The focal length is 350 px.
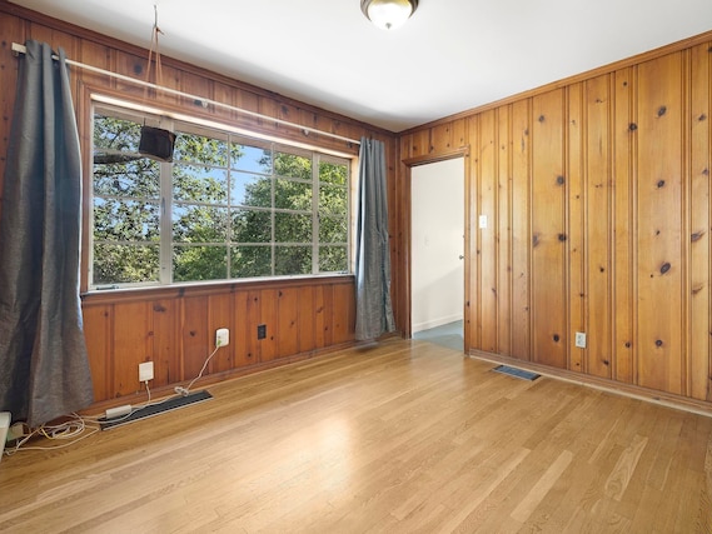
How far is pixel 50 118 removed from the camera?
6.56ft

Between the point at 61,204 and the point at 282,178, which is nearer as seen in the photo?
the point at 61,204

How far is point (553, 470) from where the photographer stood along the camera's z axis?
66.5 inches

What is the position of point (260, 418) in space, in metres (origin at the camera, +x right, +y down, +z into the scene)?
(-0.60, 0.96, 2.25)

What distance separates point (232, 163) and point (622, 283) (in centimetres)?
318

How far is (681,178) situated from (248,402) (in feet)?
10.8

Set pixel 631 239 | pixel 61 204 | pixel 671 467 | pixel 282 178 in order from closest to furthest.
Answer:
1. pixel 671 467
2. pixel 61 204
3. pixel 631 239
4. pixel 282 178

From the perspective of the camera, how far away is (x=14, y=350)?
6.46 ft

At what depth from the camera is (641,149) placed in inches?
97.2

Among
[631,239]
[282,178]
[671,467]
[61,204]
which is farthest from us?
[282,178]

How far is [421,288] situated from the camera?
4.49 metres

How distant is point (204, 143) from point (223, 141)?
6.0 inches

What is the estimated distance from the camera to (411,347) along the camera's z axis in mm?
3842

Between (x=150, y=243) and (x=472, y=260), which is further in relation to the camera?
(x=472, y=260)

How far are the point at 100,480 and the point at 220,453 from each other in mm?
521

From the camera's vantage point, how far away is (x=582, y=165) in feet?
9.05

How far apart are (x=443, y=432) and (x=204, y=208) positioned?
2.35 metres

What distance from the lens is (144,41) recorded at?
7.67 ft

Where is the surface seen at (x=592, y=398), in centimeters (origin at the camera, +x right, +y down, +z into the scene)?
(170, 94, 250)

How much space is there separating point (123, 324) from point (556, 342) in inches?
129

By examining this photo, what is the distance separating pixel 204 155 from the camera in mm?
2822

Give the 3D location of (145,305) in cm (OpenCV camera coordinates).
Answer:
(-145, 27, 245)

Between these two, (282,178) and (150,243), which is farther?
(282,178)
